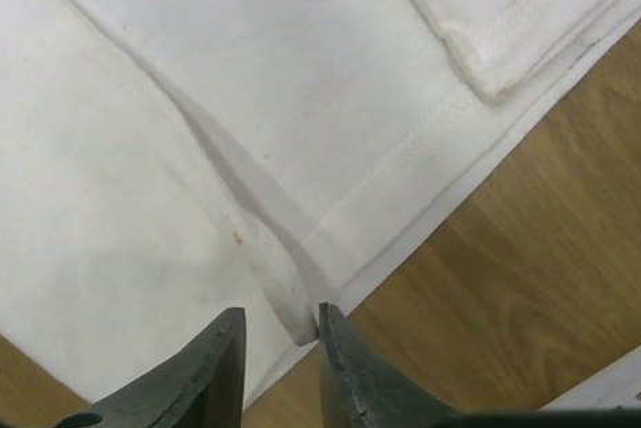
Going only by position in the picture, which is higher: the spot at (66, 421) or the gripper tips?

the gripper tips

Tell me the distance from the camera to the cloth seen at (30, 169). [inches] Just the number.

7

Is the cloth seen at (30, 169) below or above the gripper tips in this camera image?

above

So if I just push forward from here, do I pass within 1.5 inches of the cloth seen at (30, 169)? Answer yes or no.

no

